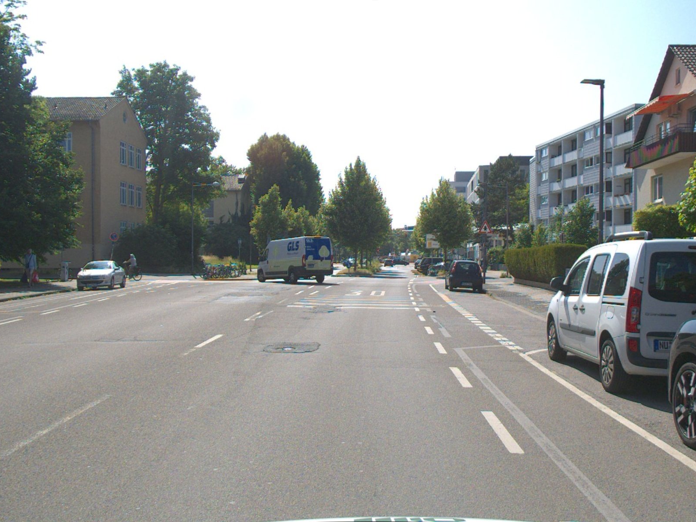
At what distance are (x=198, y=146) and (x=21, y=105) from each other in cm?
3587

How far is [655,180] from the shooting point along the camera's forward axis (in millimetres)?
39283

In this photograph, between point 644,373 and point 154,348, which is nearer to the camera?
point 644,373

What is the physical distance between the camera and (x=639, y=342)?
7.78 m

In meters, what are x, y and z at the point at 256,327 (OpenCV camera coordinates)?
(-1.98, 1.38, 15.31)

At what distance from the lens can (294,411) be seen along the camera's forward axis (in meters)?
7.12

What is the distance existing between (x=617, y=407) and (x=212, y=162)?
235 feet

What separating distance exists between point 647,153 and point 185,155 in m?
48.6

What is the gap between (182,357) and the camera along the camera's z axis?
35.0ft

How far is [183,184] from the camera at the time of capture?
72.6 metres

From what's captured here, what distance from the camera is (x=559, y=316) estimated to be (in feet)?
35.0

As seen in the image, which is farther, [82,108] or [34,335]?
[82,108]

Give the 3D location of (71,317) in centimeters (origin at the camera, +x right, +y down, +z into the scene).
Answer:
(-694, 135, 1790)

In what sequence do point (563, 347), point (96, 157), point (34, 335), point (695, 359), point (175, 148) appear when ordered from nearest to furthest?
point (695, 359)
point (563, 347)
point (34, 335)
point (96, 157)
point (175, 148)

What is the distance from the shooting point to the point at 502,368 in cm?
998

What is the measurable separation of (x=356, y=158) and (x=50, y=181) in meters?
30.3

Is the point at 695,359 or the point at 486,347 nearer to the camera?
the point at 695,359

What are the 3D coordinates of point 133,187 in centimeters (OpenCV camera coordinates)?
(-2088, -681, 6912)

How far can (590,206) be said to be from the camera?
59.9 m

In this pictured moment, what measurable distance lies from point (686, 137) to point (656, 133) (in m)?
6.77

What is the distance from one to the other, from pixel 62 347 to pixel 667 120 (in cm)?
3447

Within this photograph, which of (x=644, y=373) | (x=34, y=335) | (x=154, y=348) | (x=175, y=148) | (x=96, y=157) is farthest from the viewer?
(x=175, y=148)

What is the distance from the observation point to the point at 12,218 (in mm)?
33996
